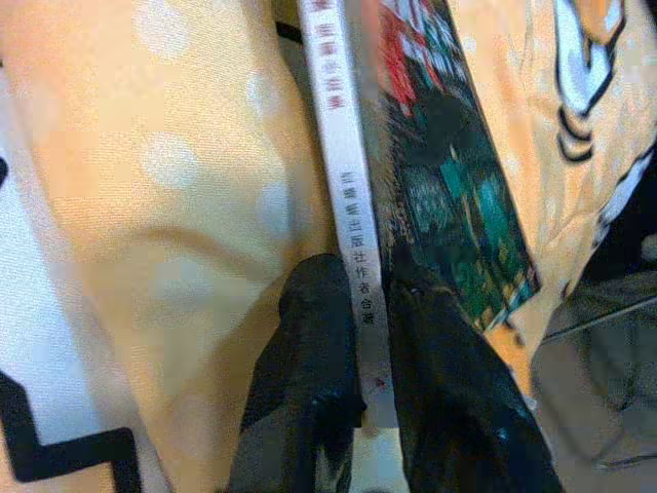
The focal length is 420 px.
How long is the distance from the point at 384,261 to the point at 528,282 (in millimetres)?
139

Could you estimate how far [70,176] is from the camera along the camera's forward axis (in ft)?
0.26

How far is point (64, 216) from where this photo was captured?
0.08 meters

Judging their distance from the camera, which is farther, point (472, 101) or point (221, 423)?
point (472, 101)

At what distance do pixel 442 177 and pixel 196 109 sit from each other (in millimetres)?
85

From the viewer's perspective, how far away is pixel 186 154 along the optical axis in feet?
0.29

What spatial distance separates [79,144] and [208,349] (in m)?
0.05

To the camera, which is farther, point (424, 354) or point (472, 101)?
point (472, 101)

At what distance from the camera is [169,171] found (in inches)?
3.36

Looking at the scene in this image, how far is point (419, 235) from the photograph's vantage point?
11.6 centimetres

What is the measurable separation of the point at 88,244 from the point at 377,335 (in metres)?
0.06

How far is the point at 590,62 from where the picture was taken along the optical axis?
294 millimetres

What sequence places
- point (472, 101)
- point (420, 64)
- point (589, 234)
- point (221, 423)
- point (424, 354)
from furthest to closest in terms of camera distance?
point (589, 234), point (472, 101), point (420, 64), point (221, 423), point (424, 354)

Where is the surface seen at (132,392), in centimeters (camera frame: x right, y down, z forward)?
(-4.0, 2.9, 8.5)

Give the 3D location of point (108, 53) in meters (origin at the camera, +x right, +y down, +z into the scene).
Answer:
(-0.044, -0.039, 0.082)

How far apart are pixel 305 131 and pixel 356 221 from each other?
26mm

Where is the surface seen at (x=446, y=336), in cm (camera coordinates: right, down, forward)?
(1.9, 1.4, 6.9)

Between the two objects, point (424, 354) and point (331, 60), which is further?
point (331, 60)

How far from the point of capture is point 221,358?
89mm

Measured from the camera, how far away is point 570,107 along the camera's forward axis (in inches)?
10.45

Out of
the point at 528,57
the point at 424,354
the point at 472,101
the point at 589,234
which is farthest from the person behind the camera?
the point at 589,234

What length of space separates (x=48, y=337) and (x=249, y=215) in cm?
4.6

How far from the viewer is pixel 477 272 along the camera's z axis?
0.15m
